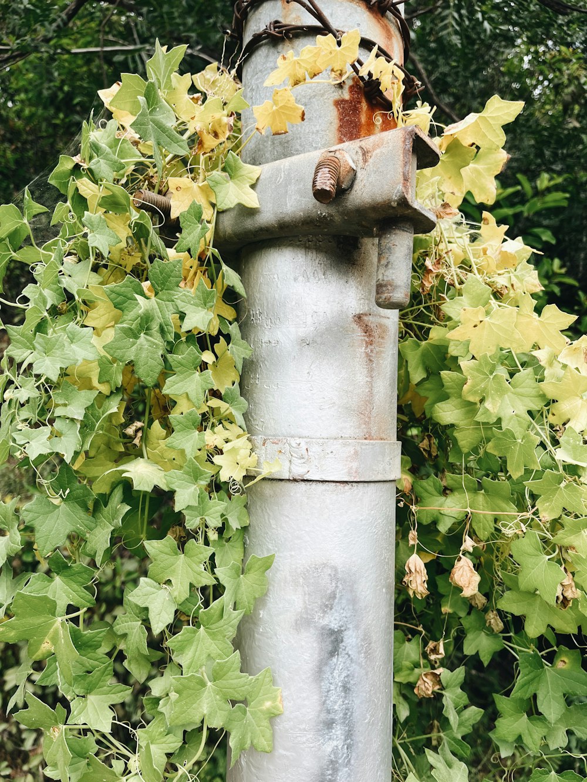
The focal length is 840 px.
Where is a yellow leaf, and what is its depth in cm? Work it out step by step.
Position in the image: (483, 125)
Opposite edges: (441, 146), (523, 105)
Apparent span = √((523 − 441)² + (146 − 105)²) = 92 px
Actual span ≈ 7.8 cm
Depth = focal length × actual span / apparent span = 840 × 7.8 / 92 = 71.2 cm
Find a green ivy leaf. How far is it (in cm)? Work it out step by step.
Position in the image: (255, 716)
Opposite edges: (231, 767), (270, 671)
Apparent span = √((270 − 231)² + (767 − 671)²) = 104 px
Actual span ≈ 7.5 cm
Depth = focal length × actual span / apparent span = 840 × 7.5 / 104 = 60.6 cm
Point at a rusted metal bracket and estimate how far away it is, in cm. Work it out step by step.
Position in the image: (344, 205)
Opposite edges: (218, 216), (432, 213)
Apparent span = √((432 − 218)² + (216 − 213)²) = 214 px
Actual span ≈ 15.6 cm
Depth = focal length × actual span / apparent span = 840 × 15.6 / 214 = 61.2 cm
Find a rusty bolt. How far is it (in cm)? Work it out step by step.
Position in the image: (332, 175)
Opposite edges: (319, 200), (344, 152)
Apparent span = √((344 − 319)² + (200 − 152)²) = 54 px
Actual span ≈ 3.8 cm
Depth = focal length × actual span / apparent span = 840 × 3.8 / 54 = 59.1 cm
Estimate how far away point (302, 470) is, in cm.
63.4
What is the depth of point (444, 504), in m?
0.76
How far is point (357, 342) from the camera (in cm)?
65.5
